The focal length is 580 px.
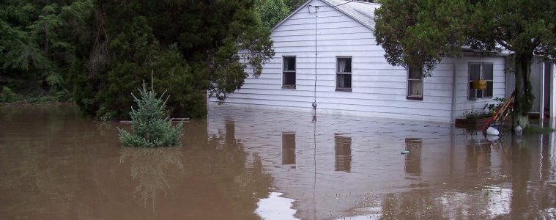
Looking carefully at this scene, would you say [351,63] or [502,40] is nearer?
[502,40]

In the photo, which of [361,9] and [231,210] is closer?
[231,210]

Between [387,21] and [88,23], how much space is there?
9.57 metres

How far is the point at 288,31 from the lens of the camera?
22.7 meters

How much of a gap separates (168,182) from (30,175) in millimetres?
2434

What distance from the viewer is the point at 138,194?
27.8 ft

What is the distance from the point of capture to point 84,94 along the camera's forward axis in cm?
1934

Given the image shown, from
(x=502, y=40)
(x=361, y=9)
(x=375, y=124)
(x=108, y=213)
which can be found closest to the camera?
(x=108, y=213)

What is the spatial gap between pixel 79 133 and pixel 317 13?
9.84 metres

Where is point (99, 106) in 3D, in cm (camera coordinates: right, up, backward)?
(-596, 11, -1947)

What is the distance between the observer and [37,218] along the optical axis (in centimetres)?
712

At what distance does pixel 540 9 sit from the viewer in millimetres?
12805

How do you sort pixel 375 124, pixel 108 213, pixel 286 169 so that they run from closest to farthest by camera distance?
pixel 108 213 → pixel 286 169 → pixel 375 124

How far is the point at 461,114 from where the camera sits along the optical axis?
18.2 metres

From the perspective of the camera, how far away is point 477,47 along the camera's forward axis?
1480cm

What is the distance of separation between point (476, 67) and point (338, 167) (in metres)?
9.98

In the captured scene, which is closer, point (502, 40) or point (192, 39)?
point (502, 40)

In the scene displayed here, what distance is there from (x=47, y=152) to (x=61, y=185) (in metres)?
3.64

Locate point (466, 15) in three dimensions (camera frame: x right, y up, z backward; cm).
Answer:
(430, 216, -1330)

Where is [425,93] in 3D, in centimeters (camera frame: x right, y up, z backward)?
(465, 52, -1847)

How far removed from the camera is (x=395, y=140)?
568 inches

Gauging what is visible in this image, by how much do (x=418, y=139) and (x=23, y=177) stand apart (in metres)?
9.16

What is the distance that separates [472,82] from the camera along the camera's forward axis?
1839cm
